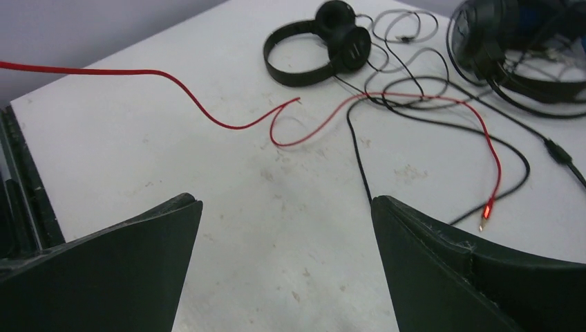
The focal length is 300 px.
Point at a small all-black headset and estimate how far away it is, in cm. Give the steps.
Position in the image: (347, 37)
Endpoints: (270, 75), (359, 26)
Size in pixels = √((359 − 270)² + (75 − 26)²) = 102 px
Physical size ≈ 15.2 cm
Depth = focal length × physical size / size in pixels = 300 × 15.2 / 102 = 44.7 cm
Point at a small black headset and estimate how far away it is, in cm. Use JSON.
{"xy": [485, 31], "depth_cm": 39.8}
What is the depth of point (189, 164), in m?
0.397
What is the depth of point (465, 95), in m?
0.426
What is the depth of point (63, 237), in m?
0.347
